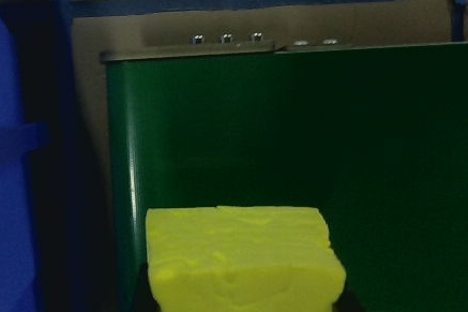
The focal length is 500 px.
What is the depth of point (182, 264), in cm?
13.4
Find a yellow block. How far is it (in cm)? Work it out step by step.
Pixel: (239, 284)
Edges: (150, 288), (344, 288)
Size in pixels = 344 − 150 = 194 px
Actual size ≈ 5.1 cm
Distance from the camera = focal length × actual size ÷ size in pixels = 500 × 5.1 ÷ 194 = 13.1 cm
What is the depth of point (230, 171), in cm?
21.7
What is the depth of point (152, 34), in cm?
27.0
